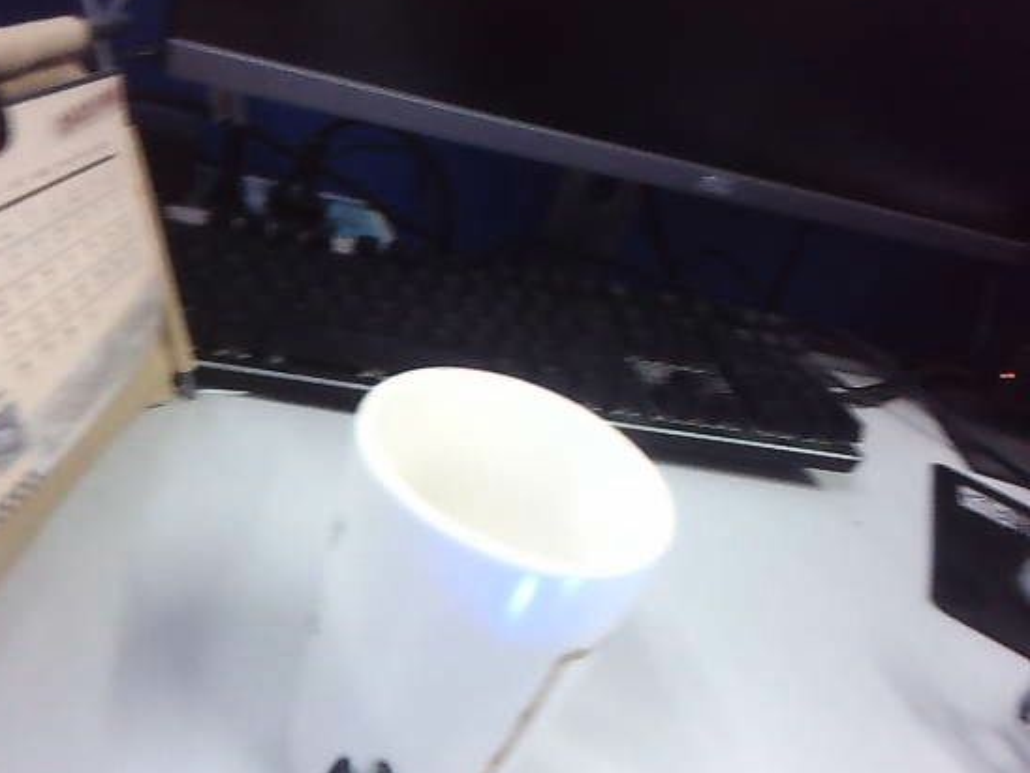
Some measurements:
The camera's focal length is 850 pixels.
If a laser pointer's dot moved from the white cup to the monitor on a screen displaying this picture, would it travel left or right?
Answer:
Right
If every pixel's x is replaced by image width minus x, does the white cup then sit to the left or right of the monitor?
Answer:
Right
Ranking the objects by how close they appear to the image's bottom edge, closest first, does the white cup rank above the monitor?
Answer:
Yes
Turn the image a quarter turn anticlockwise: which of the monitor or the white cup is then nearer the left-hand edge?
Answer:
The monitor
